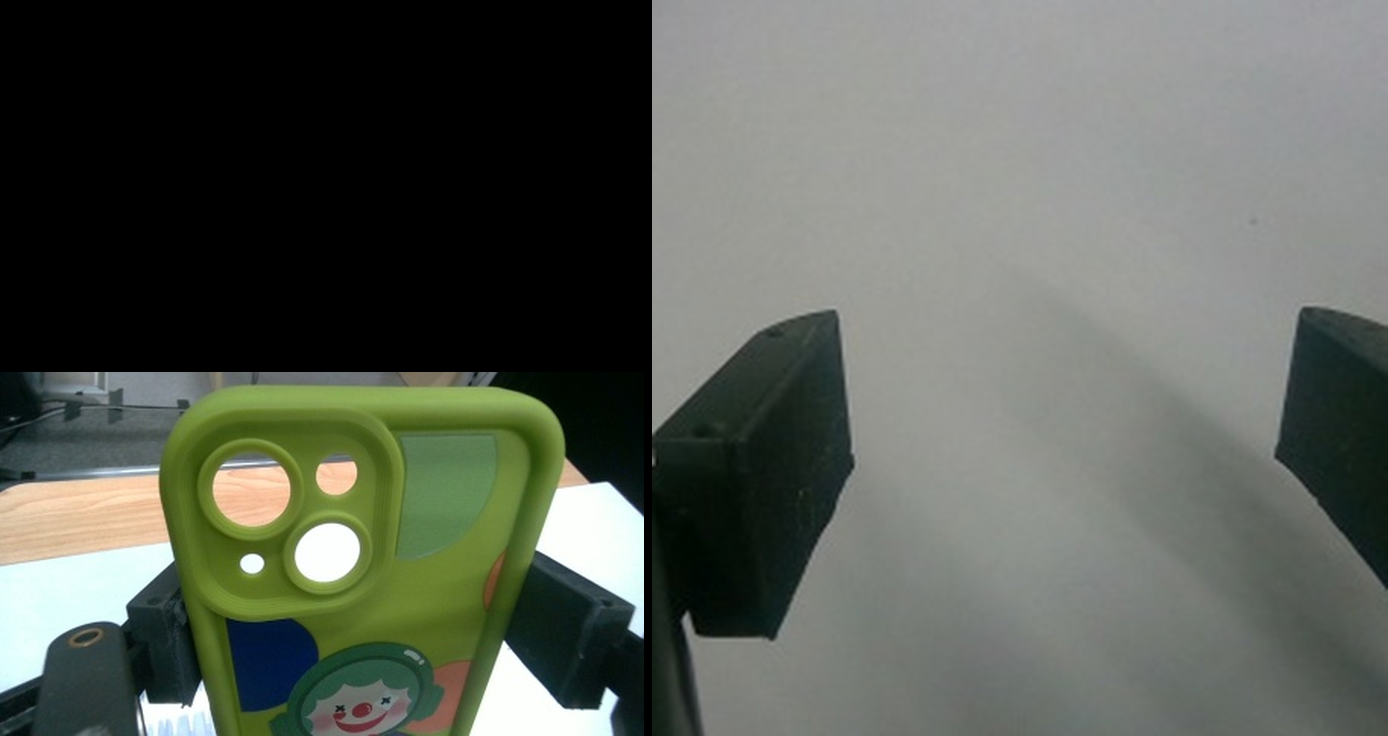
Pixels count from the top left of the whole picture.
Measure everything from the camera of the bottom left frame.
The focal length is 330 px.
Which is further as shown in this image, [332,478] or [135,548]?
[332,478]

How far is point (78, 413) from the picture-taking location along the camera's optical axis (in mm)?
1083

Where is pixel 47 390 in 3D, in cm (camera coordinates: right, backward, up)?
(-89.6, -107.1, 53.5)

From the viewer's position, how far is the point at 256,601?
0.061 metres

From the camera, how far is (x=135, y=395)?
47.28 inches

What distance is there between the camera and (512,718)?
27.9 cm

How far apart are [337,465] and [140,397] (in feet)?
3.711

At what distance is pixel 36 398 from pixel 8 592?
113.4 cm

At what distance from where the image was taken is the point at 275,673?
71 millimetres

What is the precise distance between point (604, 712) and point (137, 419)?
1.372m

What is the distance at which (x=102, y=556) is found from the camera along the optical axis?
10.54 inches

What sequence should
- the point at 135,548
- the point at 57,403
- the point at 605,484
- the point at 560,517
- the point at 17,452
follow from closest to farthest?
the point at 135,548 → the point at 560,517 → the point at 605,484 → the point at 17,452 → the point at 57,403

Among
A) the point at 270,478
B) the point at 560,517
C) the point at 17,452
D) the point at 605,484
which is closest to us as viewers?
the point at 270,478

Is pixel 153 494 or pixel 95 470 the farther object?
pixel 95 470

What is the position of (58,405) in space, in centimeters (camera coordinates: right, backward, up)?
(-87.2, -108.2, 49.6)

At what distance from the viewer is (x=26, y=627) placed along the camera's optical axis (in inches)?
9.04

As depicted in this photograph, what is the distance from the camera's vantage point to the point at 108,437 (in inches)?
41.71

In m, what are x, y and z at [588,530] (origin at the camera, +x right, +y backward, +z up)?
(0.367, -0.451, 0.033)

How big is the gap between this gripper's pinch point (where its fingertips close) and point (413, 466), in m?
0.059

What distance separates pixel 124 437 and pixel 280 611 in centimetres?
126.5

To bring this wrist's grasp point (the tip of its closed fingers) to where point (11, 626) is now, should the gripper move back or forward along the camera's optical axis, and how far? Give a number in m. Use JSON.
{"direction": "forward", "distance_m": 0.116}

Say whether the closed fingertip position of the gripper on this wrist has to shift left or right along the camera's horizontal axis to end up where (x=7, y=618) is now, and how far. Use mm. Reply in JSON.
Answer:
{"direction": "left", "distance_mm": 231}

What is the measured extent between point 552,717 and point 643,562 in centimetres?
30.6

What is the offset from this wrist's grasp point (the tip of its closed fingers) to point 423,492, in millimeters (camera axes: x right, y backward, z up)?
(8, 54, 13)

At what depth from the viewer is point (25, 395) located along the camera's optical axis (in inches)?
37.69

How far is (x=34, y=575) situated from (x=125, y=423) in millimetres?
1081

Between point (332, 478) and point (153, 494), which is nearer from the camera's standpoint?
point (153, 494)
